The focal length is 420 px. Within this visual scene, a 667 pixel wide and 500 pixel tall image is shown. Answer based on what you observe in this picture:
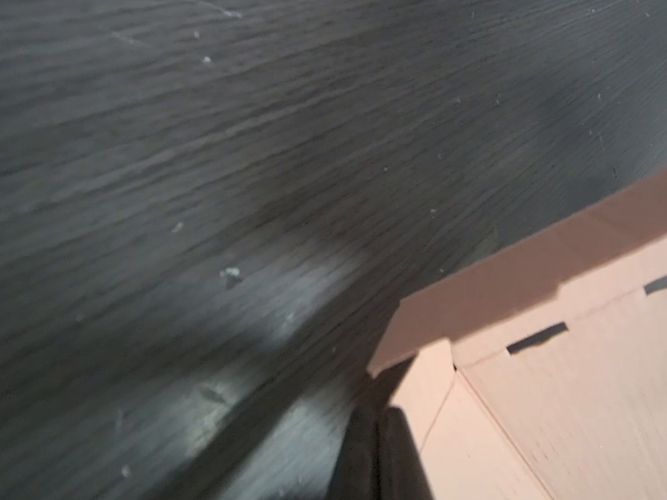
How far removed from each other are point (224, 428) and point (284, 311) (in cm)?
2.7

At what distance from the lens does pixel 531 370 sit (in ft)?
0.46

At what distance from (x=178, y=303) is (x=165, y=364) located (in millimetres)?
12

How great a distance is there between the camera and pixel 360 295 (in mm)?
121

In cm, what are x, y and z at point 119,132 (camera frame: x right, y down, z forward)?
(-4.1, -2.2, 8.3)

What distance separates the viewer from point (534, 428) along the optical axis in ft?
0.51

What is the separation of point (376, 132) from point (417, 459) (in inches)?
3.08

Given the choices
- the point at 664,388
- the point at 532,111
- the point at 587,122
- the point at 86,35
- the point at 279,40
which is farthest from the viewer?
the point at 587,122

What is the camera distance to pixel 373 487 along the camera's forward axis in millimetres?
75

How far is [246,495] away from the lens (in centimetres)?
10.7

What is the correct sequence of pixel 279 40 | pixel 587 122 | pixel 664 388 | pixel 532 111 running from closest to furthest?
pixel 279 40 → pixel 664 388 → pixel 532 111 → pixel 587 122

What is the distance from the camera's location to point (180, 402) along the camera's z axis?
0.315 ft

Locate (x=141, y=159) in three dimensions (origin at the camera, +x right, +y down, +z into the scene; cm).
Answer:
(-3.8, -1.7, 8.6)

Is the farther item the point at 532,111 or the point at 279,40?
the point at 532,111

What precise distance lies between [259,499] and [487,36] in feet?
0.51

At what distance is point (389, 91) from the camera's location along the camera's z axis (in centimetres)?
12.0

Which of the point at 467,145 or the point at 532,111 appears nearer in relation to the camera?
the point at 467,145

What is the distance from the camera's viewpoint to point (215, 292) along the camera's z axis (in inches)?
3.85

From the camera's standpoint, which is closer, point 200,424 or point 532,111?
point 200,424

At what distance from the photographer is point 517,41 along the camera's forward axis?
0.510 ft

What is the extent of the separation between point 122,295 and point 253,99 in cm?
4.8

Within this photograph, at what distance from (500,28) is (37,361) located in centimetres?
16.6

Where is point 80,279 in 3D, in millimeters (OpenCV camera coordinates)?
(-46, 4, 83)
